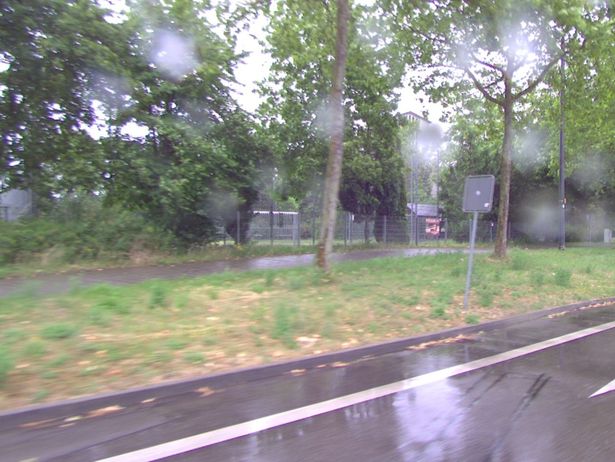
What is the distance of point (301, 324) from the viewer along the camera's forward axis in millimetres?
7464

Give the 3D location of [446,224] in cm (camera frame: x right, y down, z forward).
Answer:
(744, -35, 2680)

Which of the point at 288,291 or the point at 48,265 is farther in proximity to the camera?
the point at 48,265

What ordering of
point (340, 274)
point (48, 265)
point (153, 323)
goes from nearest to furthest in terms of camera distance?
1. point (153, 323)
2. point (340, 274)
3. point (48, 265)

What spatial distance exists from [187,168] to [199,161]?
75 cm

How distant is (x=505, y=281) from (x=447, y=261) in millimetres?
2957

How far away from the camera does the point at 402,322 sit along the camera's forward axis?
8.10 metres

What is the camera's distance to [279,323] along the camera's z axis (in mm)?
7104

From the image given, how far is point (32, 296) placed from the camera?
8219mm

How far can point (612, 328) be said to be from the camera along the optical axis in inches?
321

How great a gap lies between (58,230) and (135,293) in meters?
7.11

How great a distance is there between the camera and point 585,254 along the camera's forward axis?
20.1m

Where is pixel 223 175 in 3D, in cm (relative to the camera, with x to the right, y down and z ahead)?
(-271, -173, 1726)

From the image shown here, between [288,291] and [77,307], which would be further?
[288,291]

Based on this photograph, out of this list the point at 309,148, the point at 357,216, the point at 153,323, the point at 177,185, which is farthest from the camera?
the point at 357,216

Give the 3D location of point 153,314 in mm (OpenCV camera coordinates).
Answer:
(-2143, 1126, 7467)

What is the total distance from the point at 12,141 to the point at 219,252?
22.7 ft

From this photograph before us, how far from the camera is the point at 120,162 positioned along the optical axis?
16.3 m

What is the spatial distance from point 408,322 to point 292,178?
738 inches

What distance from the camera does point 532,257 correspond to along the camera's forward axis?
17562mm

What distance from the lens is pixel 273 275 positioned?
1115cm

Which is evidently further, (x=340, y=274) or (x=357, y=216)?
(x=357, y=216)

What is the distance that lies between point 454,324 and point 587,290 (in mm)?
5742
